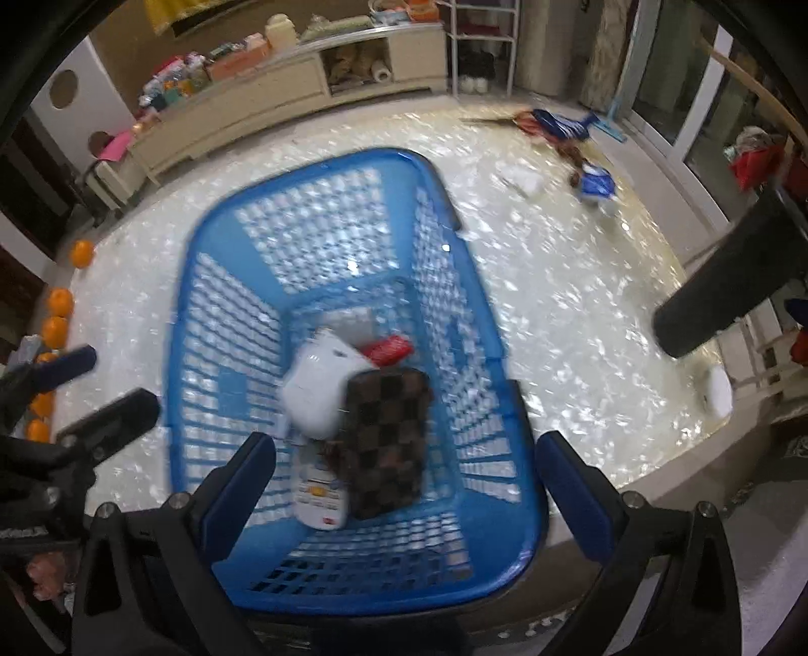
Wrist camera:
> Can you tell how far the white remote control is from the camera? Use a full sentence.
The z-distance from the camera to the white remote control is 22.8 cm.
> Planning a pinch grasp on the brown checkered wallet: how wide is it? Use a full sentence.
The breadth of the brown checkered wallet is about 7.1 cm.
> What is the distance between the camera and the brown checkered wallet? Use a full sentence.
The depth of the brown checkered wallet is 19.7 cm.
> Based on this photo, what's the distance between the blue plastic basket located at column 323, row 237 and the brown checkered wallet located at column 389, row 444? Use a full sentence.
The 3D distance between the blue plastic basket and the brown checkered wallet comes to 18.7 cm.
